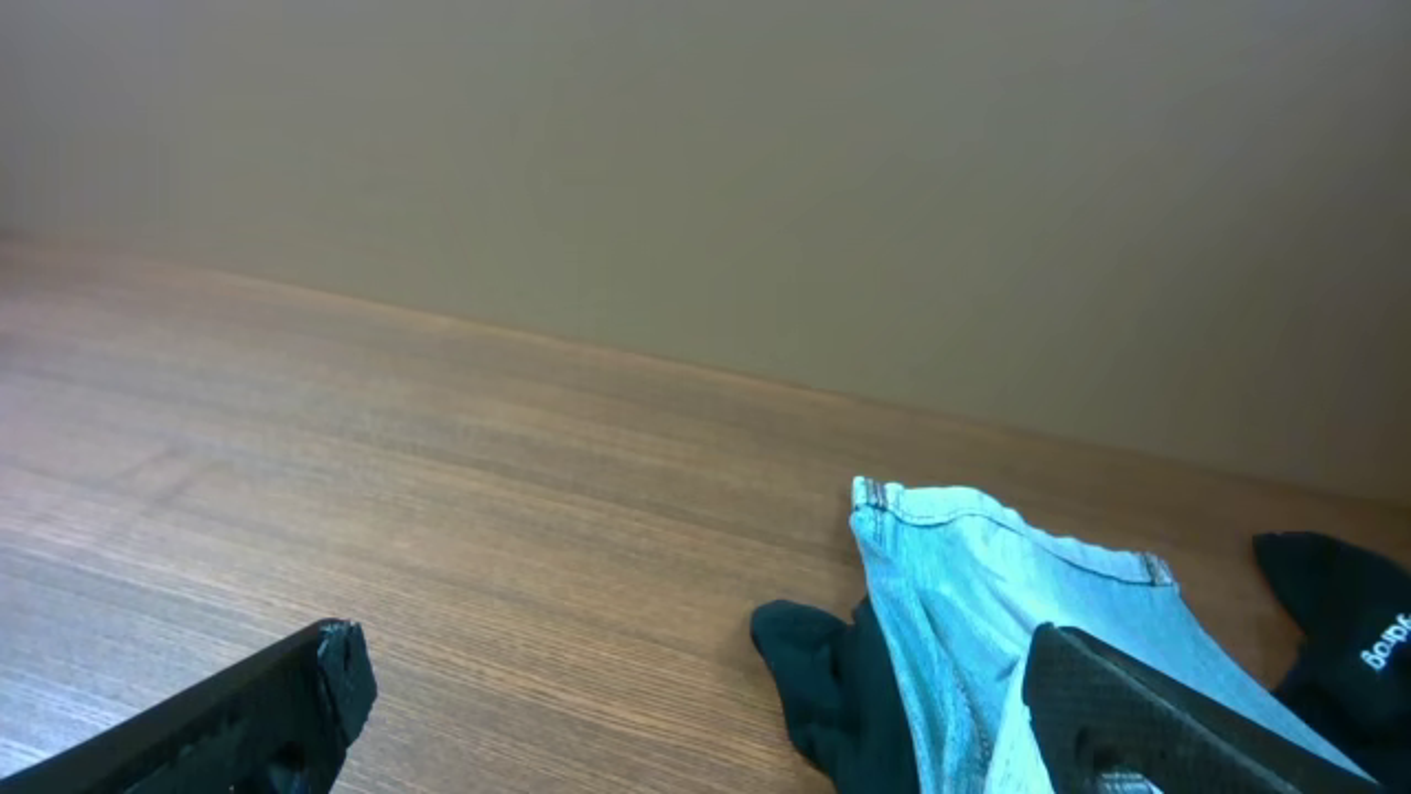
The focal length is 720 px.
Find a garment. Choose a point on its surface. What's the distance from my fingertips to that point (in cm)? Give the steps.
Where the fingertips would meet: pixel (697, 657), depth ~ 9.5 cm
Garment: pixel (825, 653), depth ~ 31.7 cm
Ahead = object depth - fingertip depth = 31.7 - 9.5 = 22.2 cm
Right of the fingertips ~ 5.6 cm
Down from the fingertips ~ 8.0 cm
Straight-line distance = sqrt(ahead**2 + right**2 + down**2) = sqrt(22.2**2 + 5.6**2 + 8.0**2) = 24.3 cm
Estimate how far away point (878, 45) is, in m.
0.51
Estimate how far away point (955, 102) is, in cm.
51.3
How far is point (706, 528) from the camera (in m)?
0.43
